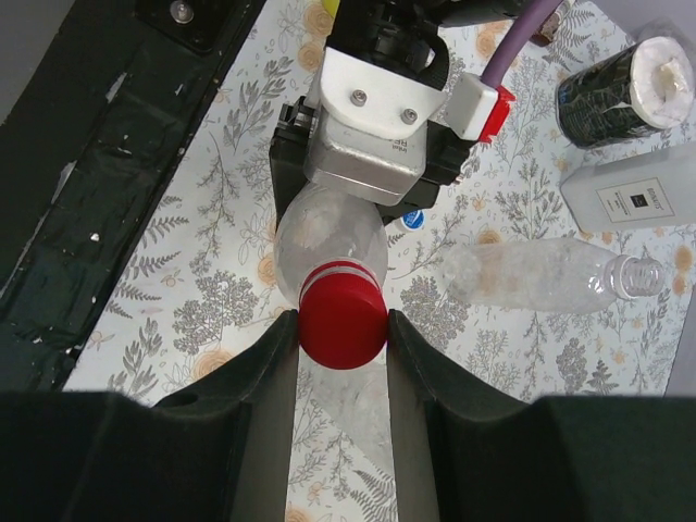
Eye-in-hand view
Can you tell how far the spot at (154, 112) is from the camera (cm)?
37.5
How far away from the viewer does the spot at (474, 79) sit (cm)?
14.7
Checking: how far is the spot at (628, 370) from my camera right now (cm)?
58.1
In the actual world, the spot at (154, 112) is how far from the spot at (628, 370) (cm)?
65.5
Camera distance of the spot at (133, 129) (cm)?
36.9
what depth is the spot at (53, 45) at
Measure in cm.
34.7
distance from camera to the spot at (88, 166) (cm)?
35.6
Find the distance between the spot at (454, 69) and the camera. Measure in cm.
48.6
